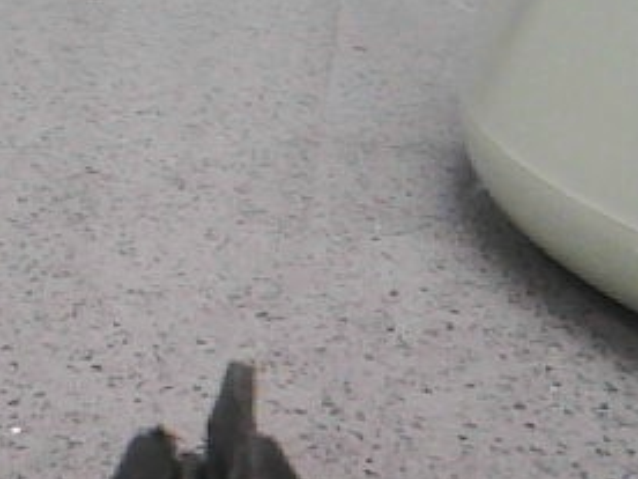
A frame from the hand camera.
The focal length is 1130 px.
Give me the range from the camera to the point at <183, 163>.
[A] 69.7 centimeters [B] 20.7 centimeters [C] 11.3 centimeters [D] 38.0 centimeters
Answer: D
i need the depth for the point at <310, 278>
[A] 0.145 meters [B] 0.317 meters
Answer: B
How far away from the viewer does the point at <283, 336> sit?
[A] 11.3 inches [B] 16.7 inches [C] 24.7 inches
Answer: A
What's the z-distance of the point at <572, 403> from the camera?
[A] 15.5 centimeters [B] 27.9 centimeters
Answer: B
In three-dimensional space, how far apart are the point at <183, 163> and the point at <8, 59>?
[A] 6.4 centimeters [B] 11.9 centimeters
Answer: B
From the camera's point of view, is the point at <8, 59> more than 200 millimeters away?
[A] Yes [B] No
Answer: A
